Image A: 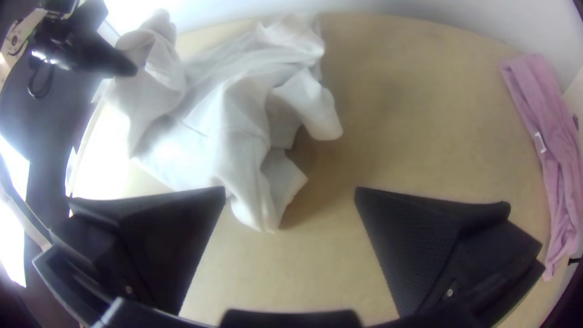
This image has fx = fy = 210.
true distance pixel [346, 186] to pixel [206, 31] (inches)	17.5
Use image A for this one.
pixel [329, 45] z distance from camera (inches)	10.8
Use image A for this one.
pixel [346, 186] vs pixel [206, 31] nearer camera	pixel [346, 186]
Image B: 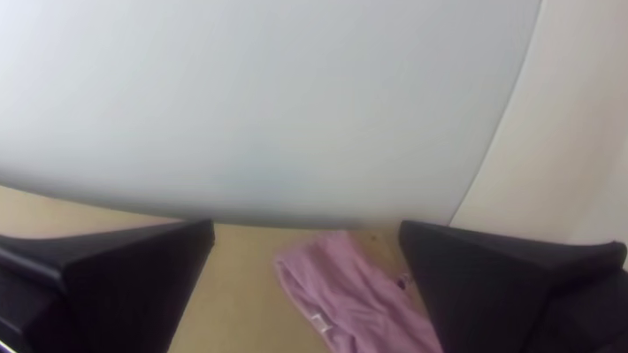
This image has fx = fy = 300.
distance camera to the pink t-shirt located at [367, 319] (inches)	14.1
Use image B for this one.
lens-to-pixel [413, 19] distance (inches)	17.7
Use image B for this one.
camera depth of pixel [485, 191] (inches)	29.0
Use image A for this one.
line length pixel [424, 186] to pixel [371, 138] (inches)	2.9
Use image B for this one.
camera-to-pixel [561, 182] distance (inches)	32.1
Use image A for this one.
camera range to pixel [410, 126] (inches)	7.6
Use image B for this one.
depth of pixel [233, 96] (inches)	19.1
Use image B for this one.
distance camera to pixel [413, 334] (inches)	13.8
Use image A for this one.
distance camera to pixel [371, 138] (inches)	8.0
